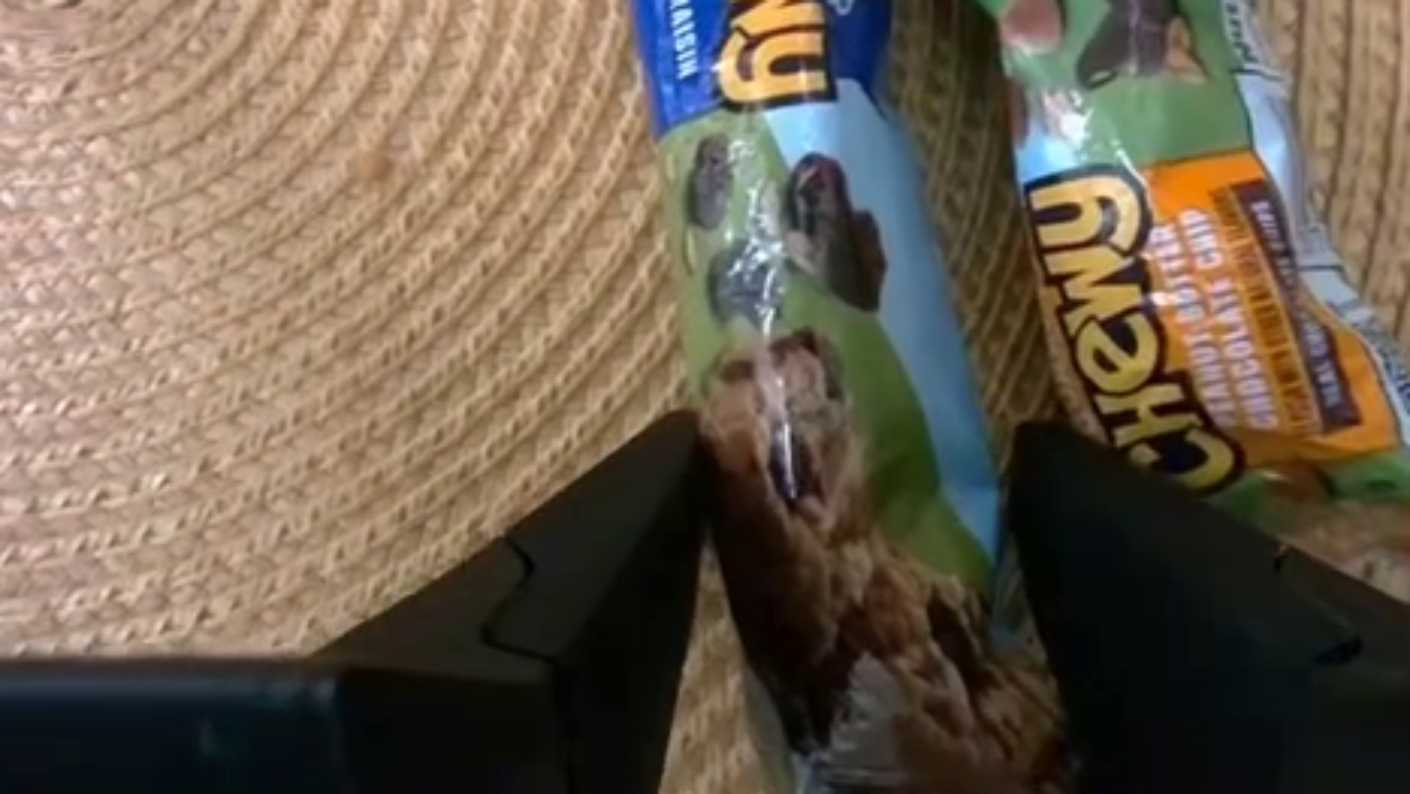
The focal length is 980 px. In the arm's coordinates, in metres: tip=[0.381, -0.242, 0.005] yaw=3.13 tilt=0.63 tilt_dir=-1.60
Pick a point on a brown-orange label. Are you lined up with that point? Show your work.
Brown-orange label: pixel (1176, 294)
Where the gripper would land if lowered straight down: (876, 470)
Gap right in the image ≈ 0.026 m
Gap up in the image ≈ 0.014 m
Image right, in the arm's axes = (cos(yaw), sin(yaw)) = (cos(3.13), sin(3.13)) = (-1.000, 0.012)
Image up, in the arm's axes = (-sin(yaw), cos(yaw)) = (-0.012, -1.000)
Move = gap right · image right + gap up · image up = 0.026 · (-1.000, 0.012) + 0.014 · (-0.012, -1.000) = (-0.026, -0.014) m
New position = tip + move = (0.381, -0.242) + (-0.026, -0.014) = (0.355, -0.256) m
Length of the move = √((-0.026)² + (-0.014)²) = 0.030 m
Lined up (within 0.02 m)? 0.030 ≥ 0.02, so no
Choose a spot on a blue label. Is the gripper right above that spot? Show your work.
Blue label: pixel (852, 16)
Where the gripper would land if lowered straight down: (876, 470)
Gap right in the image ≈ -0.004 m
Gap up in the image ≈ 0.040 m
Image right, in the arm's axes = (cos(yaw), sin(yaw)) = (cos(3.13), sin(3.13)) = (-1.000, 0.012)
Image up, in the arm's axes = (-sin(yaw), cos(yaw)) = (-0.012, -1.000)
Move = gap right · image right + gap up · image up = -0.004 · (-1.000, 0.012) + 0.040 · (-0.012, -1.000) = (0.004, -0.040) m
New position = tip + move = (0.381, -0.242) + (0.004, -0.040) = (0.385, -0.282) m
Length of the move = √(0.004² + (-0.040)²) = 0.040 m
Lined up (within 0.02 m)? 0.040 ≥ 0.02, so no
